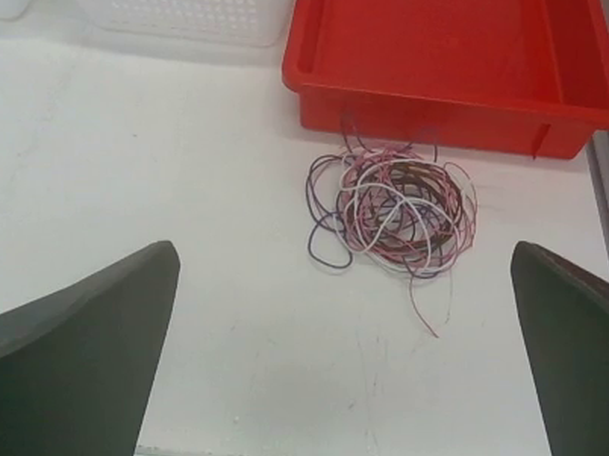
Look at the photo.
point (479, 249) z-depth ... 49 cm
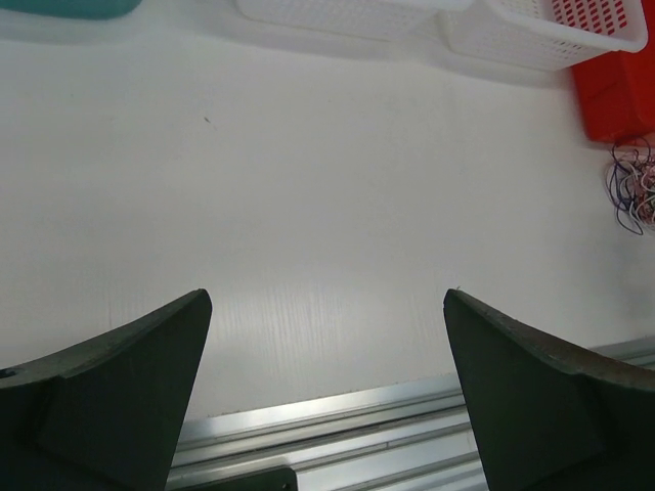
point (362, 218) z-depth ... 42 cm
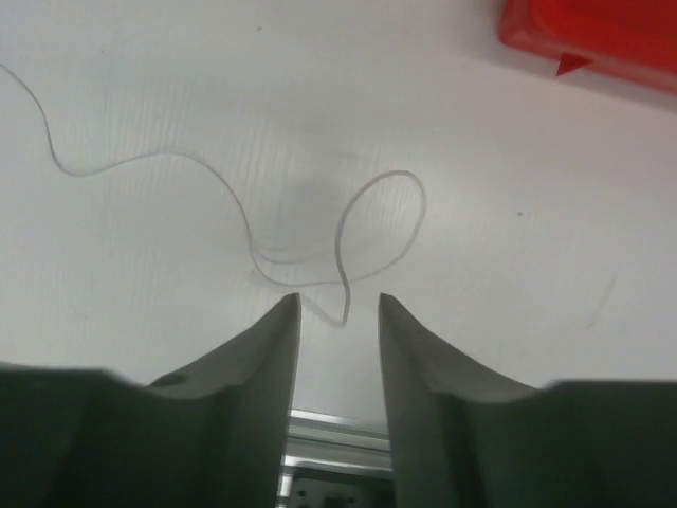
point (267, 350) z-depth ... 11 cm
